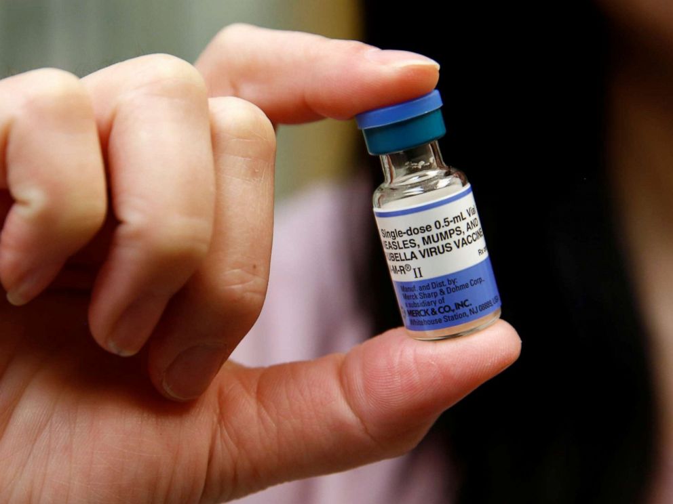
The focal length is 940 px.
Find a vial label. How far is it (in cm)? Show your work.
Pixel: (439, 261)
Edges: (421, 203), (456, 324)
Apparent size = √((456 − 421)² + (324 − 203)²) = 126 px
Physical size ≈ 2.1 cm
Distance = focal length × physical size / apparent size = 940 × 2.1 / 126 = 15.7 cm
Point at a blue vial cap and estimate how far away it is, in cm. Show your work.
Pixel: (403, 124)
Edges: (364, 135), (441, 113)
Apparent size = √((441 − 364)² + (135 − 113)²) = 80 px
Physical size ≈ 1.3 cm
Distance = focal length × physical size / apparent size = 940 × 1.3 / 80 = 15.3 cm
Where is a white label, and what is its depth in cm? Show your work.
Pixel: (433, 237)
Edges: (384, 249), (480, 225)
Apparent size = √((480 − 384)² + (249 − 225)²) = 99 px
Physical size ≈ 1.6 cm
Distance = focal length × physical size / apparent size = 940 × 1.6 / 99 = 15.2 cm
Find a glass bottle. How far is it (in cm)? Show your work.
Pixel: (429, 224)
Edges: (397, 104), (458, 334)
Apparent size = √((458 − 397)² + (334 − 104)²) = 238 px
Physical size ≈ 4.0 cm
Distance = focal length × physical size / apparent size = 940 × 4.0 / 238 = 15.8 cm
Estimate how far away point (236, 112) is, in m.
0.146
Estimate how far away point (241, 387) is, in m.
0.164
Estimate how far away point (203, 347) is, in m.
0.146
